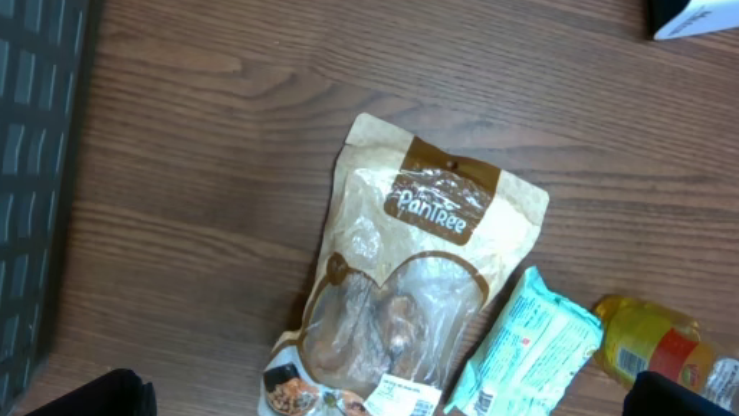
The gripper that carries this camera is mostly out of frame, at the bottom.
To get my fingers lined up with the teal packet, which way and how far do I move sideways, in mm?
right by 121 mm

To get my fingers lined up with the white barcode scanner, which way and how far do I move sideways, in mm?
right by 209 mm

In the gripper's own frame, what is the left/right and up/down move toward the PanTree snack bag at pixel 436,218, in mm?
right by 44 mm, down by 64 mm

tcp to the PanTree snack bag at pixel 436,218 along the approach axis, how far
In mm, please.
232 mm

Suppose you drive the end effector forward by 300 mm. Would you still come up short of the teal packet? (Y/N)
N

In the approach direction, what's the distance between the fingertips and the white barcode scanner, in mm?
258 mm

